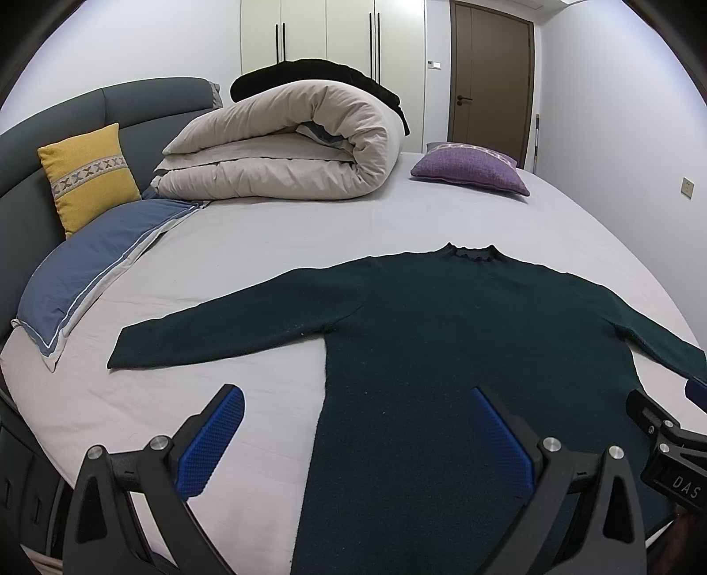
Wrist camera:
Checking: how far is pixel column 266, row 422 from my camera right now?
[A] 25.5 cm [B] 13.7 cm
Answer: A
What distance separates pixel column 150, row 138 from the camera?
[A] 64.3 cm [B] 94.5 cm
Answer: B
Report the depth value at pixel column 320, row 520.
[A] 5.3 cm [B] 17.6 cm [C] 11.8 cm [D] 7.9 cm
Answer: B
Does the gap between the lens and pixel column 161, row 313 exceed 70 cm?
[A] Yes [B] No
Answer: B
